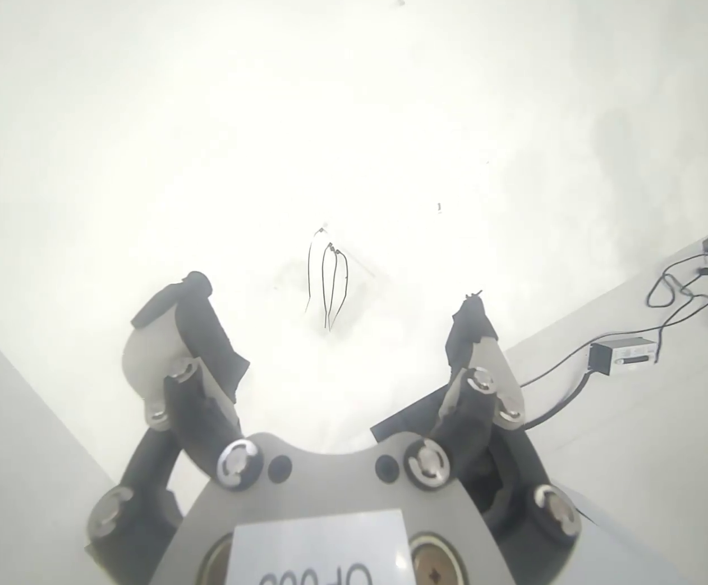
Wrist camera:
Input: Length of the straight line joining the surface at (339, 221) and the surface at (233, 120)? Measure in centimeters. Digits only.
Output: 15
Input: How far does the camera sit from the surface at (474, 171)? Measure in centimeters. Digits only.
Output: 30
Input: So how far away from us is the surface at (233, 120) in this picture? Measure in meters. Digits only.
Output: 0.24
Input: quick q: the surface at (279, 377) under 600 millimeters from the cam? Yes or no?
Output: yes
